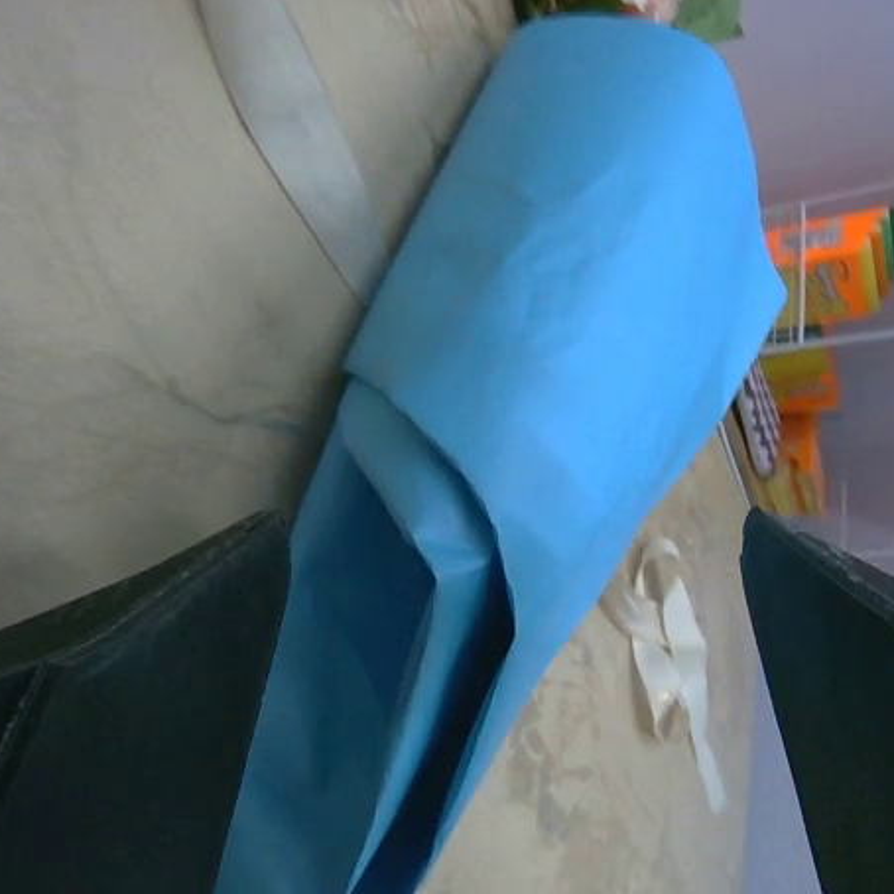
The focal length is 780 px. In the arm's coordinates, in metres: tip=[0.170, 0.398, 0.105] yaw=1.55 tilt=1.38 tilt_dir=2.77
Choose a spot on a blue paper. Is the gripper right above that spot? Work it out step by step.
Blue paper: pixel (526, 402)
Where the gripper would land: (192, 558)
Offset right in the image ≈ 0.031 m
Offset up in the image ≈ 0.038 m
Image right, in the arm's axes = (cos(yaw), sin(yaw)) = (cos(1.55), sin(1.55)) = (0.021, 1.000)
Image up, in the arm's axes = (-sin(yaw), cos(yaw)) = (-1.000, 0.021)
Move = offset right × image right + offset up × image up = 0.031 × (0.021, 1.000) + 0.038 × (-1.000, 0.021) = (-0.037, 0.032) m
New position = tip + move = (0.170, 0.398) + (-0.037, 0.032) = (0.133, 0.430) m
Length of the move = √((-0.037)² + 0.032²) = 0.049 m
Lined up (within 0.02 m)? 0.049 ≥ 0.02, so no
